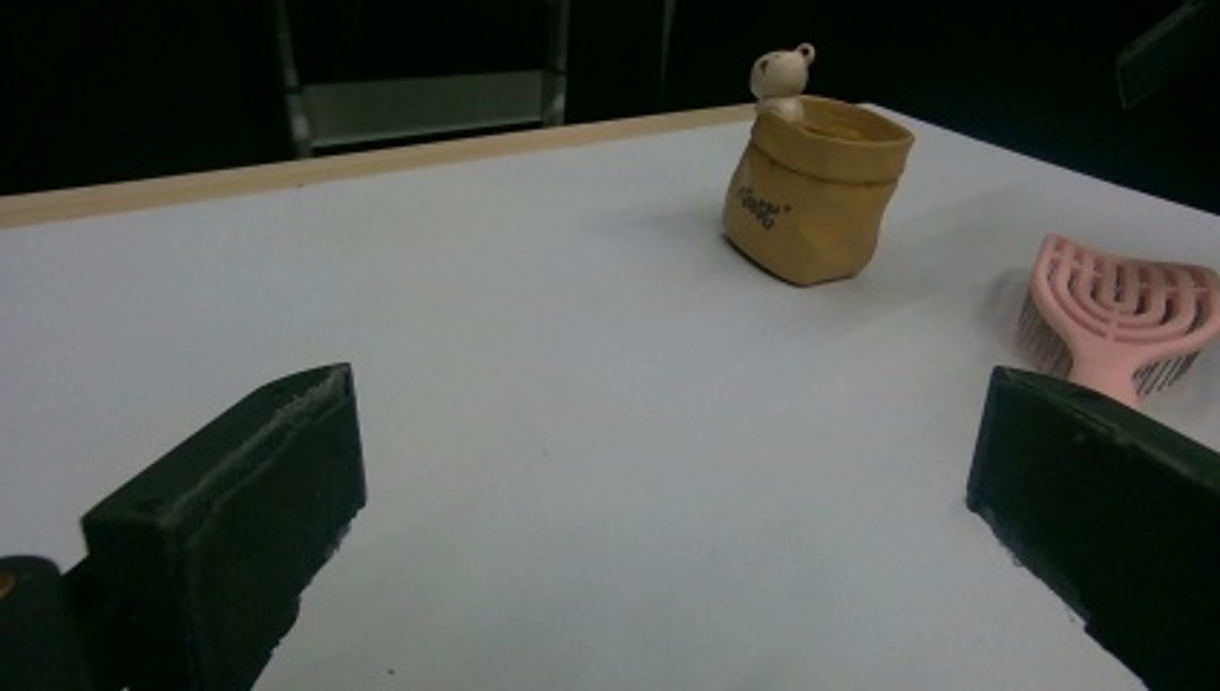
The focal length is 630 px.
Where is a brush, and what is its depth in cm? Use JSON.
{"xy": [1114, 309], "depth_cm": 27.8}
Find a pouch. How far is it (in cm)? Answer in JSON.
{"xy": [812, 202], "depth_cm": 30.1}
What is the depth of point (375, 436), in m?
0.214
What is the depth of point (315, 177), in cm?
38.0
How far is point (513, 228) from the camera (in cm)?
34.8
